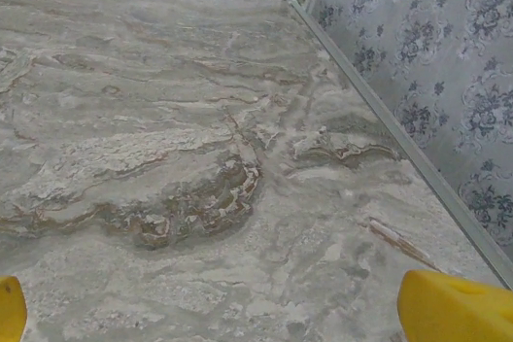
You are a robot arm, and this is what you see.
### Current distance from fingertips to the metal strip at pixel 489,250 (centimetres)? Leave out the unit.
26.2

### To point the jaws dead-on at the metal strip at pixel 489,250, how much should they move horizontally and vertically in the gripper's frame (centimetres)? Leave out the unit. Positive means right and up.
[19.7, -10.5]

